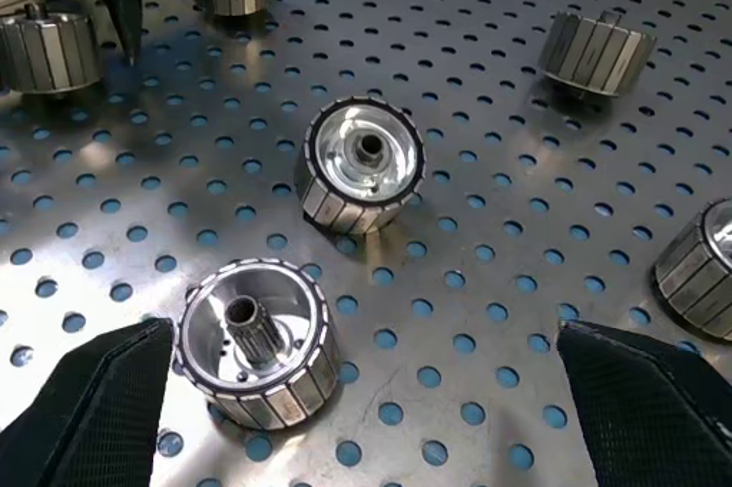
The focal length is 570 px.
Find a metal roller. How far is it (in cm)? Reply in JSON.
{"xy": [711, 274], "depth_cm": 15.4}
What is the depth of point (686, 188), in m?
0.20
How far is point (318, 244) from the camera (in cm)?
17.3
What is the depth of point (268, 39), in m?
0.23
